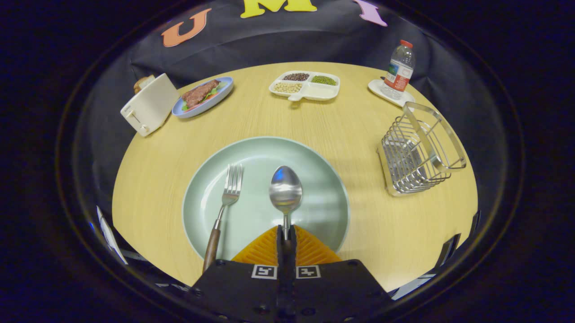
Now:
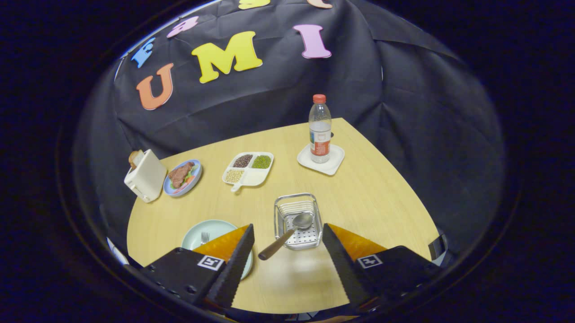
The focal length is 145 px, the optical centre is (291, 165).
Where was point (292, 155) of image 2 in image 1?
[359, 84]
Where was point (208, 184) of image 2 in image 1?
[243, 99]
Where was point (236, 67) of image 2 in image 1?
[287, 8]
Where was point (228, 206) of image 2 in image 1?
[281, 121]
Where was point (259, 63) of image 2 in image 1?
[314, 9]
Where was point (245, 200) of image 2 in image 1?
[308, 115]
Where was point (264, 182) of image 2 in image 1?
[335, 98]
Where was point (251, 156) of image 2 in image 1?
[307, 74]
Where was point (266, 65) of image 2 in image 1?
[321, 13]
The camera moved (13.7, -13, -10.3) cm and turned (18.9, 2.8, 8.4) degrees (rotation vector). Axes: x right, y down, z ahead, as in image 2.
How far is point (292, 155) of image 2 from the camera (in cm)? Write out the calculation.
In image 1: (359, 84)
Lens distortion: too large to triangulate
Depth ≈ 50.5 cm
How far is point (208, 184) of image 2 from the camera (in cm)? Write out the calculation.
In image 1: (243, 99)
Lens distortion: too large to triangulate
Depth ≈ 43.0 cm
